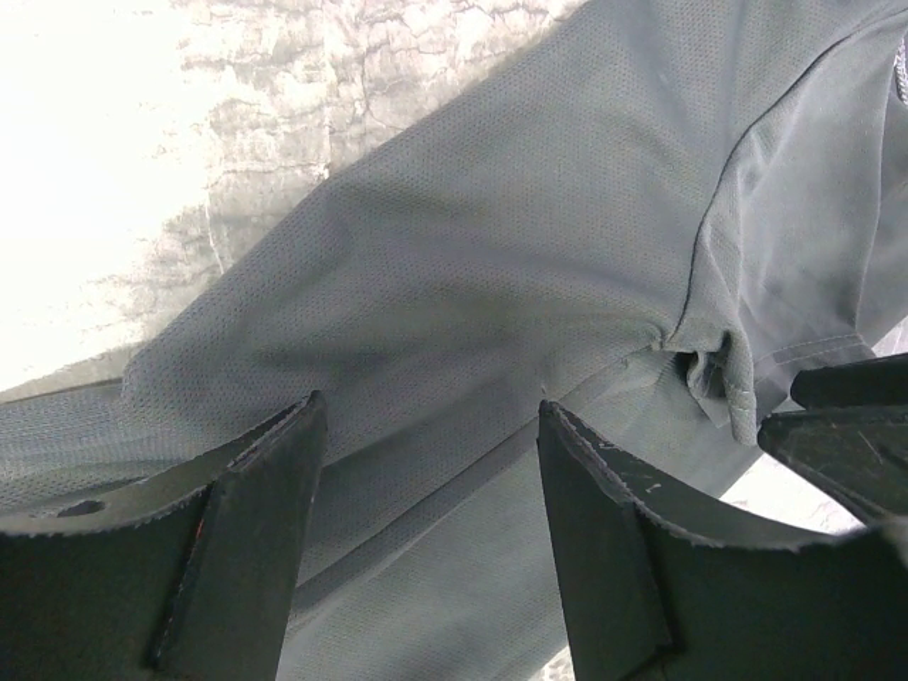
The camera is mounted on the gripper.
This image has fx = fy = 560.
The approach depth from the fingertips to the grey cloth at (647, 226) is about 7 centimeters.
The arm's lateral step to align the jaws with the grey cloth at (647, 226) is 7 centimeters to the right.
